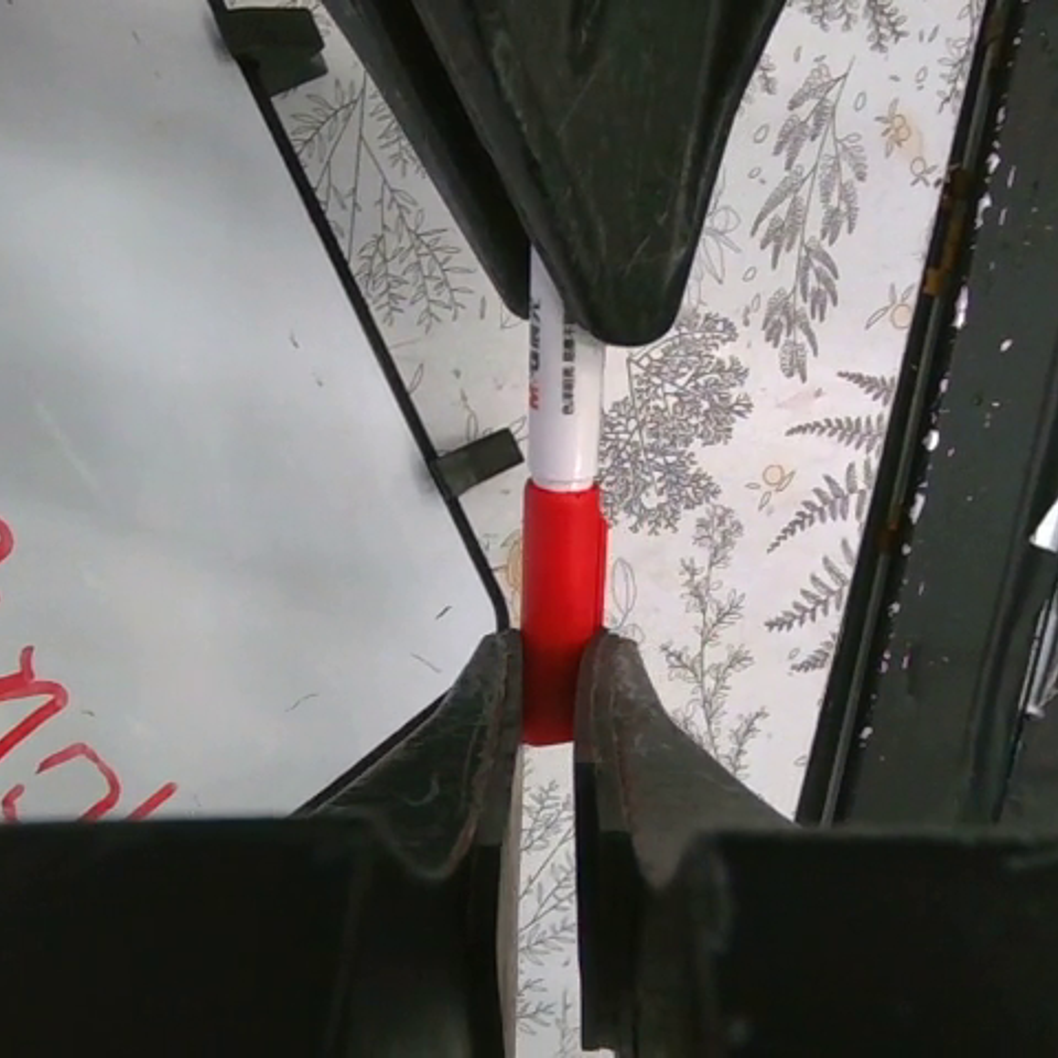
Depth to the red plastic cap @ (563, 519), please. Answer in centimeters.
13.4
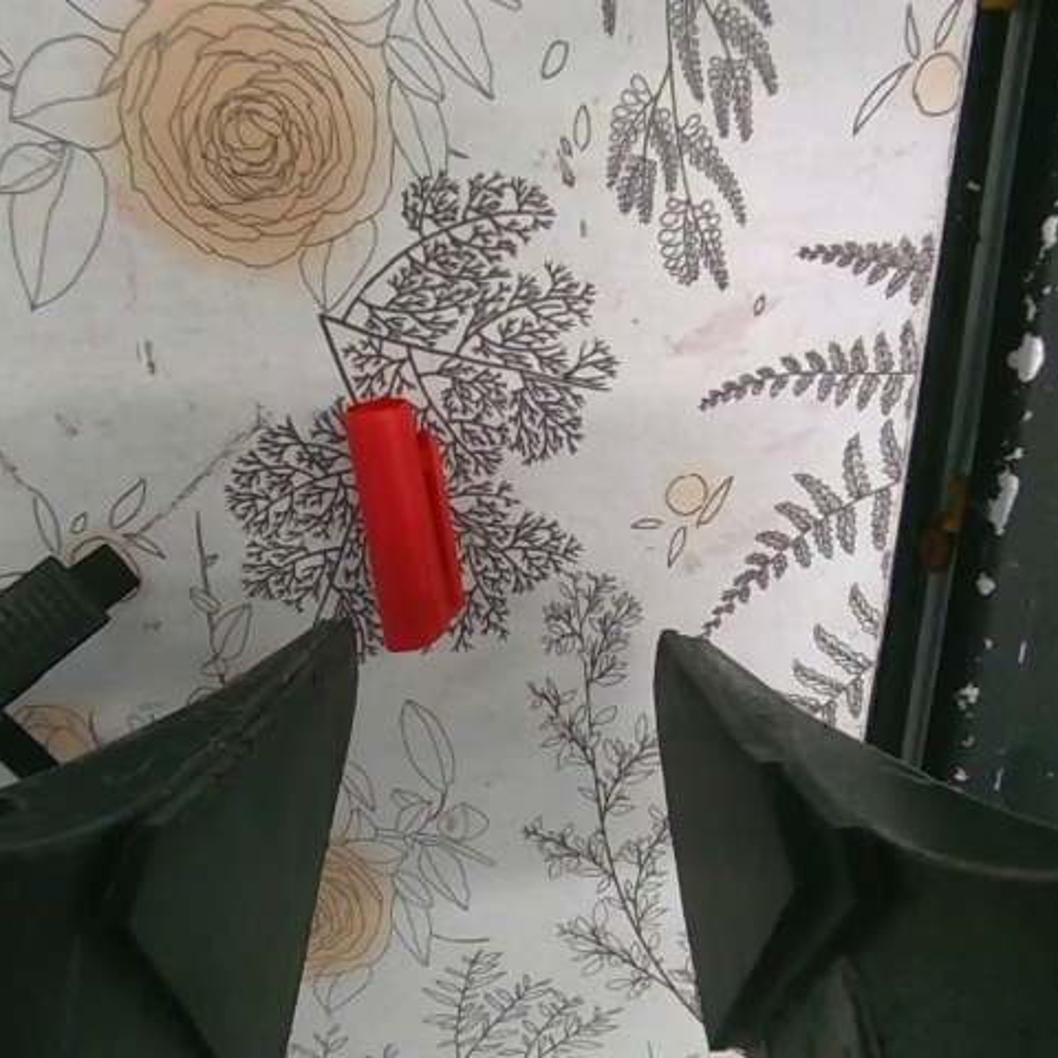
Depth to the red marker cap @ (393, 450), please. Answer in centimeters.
15.1
